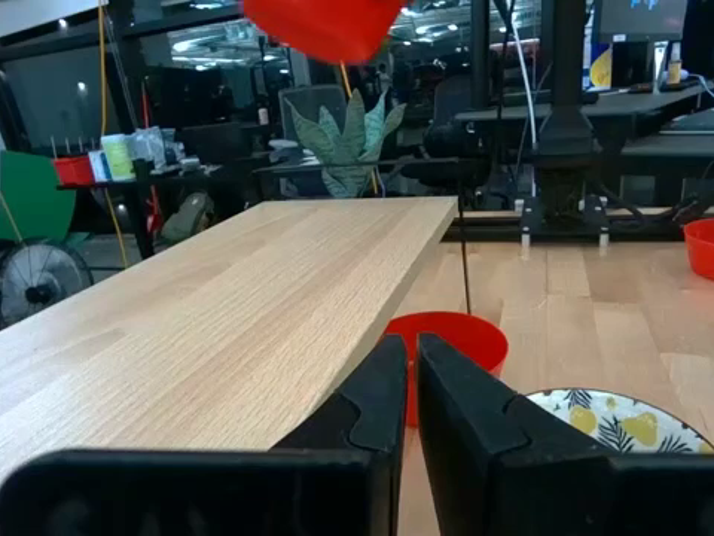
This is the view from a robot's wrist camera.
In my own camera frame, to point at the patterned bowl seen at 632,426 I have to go down.
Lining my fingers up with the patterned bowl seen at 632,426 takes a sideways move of 149 millimeters to the right.
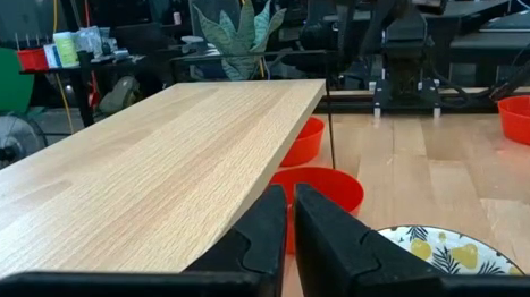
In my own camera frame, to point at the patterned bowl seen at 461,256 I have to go down.
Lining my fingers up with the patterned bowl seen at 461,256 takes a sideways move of 151 millimeters to the right.
